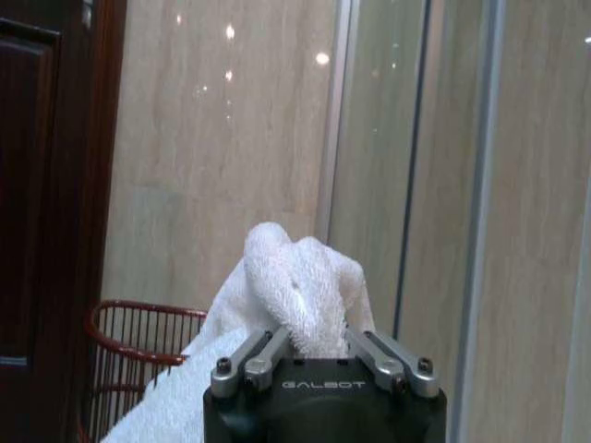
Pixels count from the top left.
How far off is the towel located at (295, 285) from whoever took this picture? Tell me briefly.
Estimated at 19.3 cm.
How far off is the spot at pixel (251, 57) from whoever took this picture? Tell me briefly.
Estimated at 74.6 cm.
How far off is the spot at pixel (332, 140) from whoever took this picture? Tell me briefly.
Estimated at 74.8 cm.
How far off is the spot at pixel (332, 101) from whoever took this picture? Tell me briefly.
Estimated at 75.7 cm.
How far off is the spot at pixel (27, 197) from whoever took this picture? Tell me briefly.
Estimated at 75.4 cm.
How far off is the spot at pixel (54, 182) from whoever took this picture? Tell me briefly.
Estimated at 76.2 cm.
